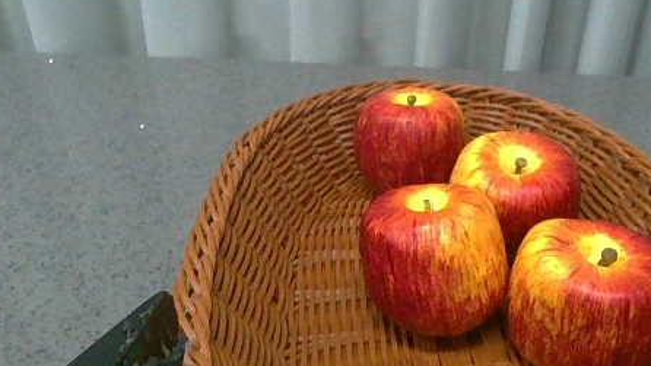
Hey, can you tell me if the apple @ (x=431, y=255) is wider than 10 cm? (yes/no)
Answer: No
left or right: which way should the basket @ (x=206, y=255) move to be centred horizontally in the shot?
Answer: right
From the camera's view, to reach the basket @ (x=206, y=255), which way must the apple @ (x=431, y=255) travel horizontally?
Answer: left
